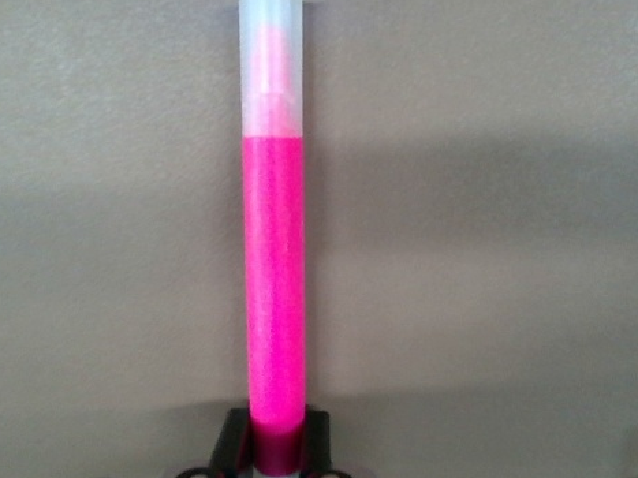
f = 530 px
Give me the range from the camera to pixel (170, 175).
It's roughly 14.8 cm from the lens.

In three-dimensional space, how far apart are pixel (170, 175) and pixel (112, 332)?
Approximately 5.2 cm.

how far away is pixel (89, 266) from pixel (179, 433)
Straight line: 5.9 cm.

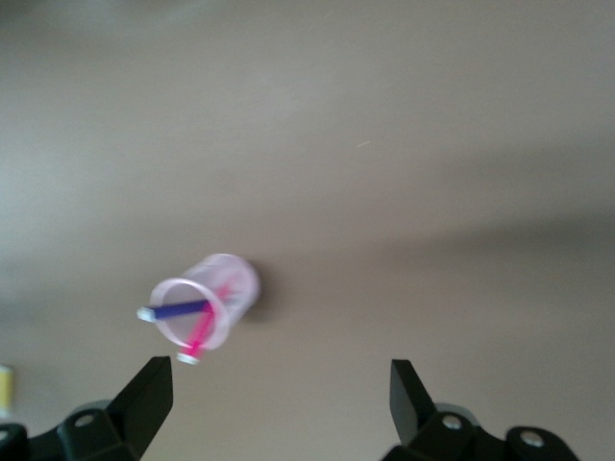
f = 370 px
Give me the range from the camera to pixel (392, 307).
It's roughly 46.0 cm from the lens.

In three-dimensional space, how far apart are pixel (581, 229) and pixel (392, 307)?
Approximately 21.8 cm.

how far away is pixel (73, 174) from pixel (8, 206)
Straight line: 15.5 cm.

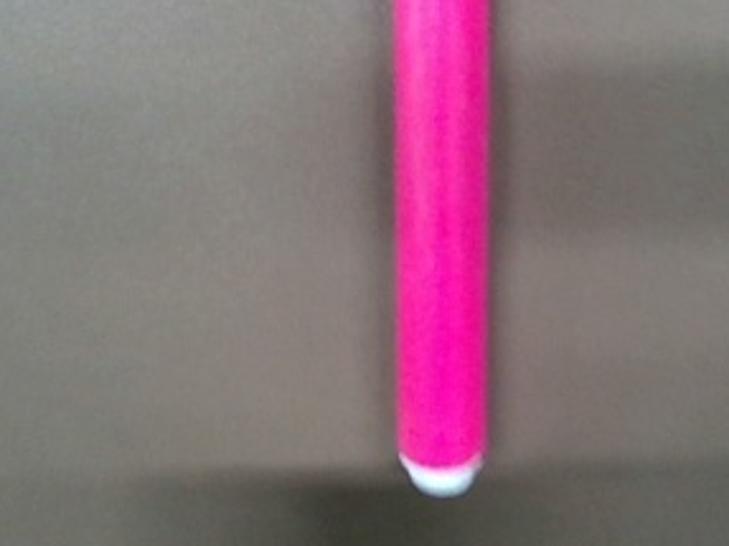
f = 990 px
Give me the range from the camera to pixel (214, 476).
It's roughly 19.2 cm from the lens.

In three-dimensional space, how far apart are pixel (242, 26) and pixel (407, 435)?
Approximately 7.7 cm.

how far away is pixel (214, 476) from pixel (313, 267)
Straight line: 4.6 cm.

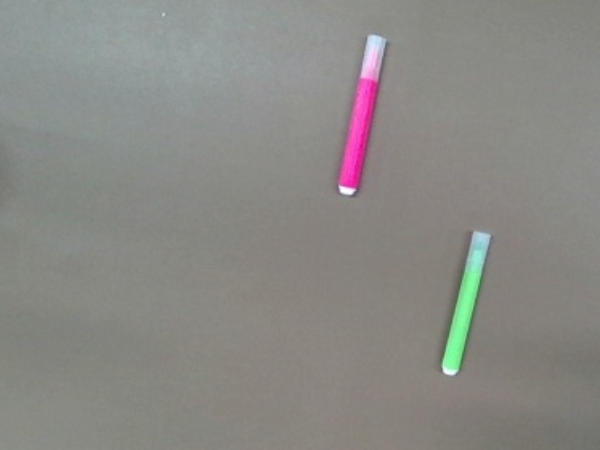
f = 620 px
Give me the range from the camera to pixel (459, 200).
It's roughly 53.6 cm from the lens.

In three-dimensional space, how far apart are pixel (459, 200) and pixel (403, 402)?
Approximately 19.4 cm.

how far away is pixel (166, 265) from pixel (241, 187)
Straight line: 10.1 cm.

